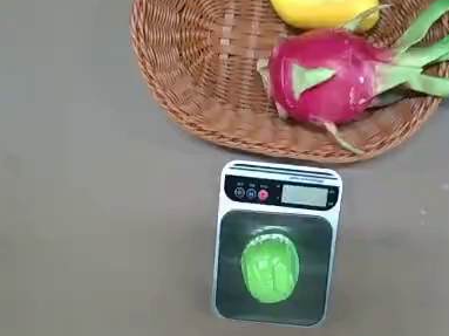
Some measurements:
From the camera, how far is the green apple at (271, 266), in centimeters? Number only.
49.3
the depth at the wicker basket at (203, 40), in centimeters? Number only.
53.7
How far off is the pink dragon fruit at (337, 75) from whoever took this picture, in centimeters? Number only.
42.8
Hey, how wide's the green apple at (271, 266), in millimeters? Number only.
65
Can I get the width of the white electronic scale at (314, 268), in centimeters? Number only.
14.4
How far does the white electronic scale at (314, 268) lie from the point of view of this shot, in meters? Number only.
0.565
